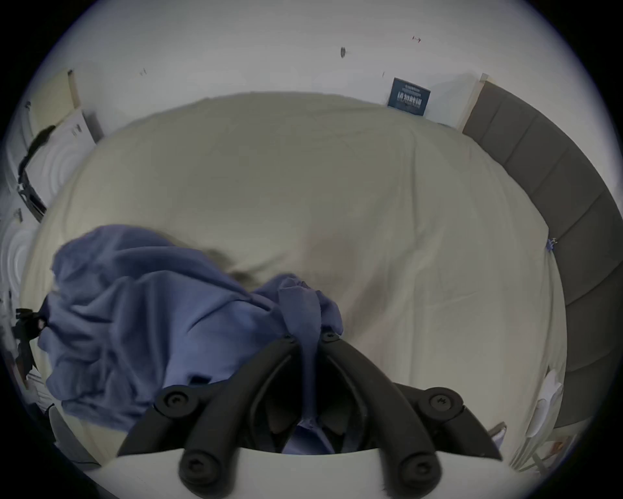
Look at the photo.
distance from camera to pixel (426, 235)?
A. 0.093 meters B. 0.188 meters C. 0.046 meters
B
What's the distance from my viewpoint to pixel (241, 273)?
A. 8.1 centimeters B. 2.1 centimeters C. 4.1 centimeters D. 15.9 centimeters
D
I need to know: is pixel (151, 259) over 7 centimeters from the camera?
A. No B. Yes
B
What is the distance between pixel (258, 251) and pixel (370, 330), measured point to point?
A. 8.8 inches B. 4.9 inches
B
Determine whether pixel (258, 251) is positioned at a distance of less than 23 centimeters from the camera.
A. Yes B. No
A
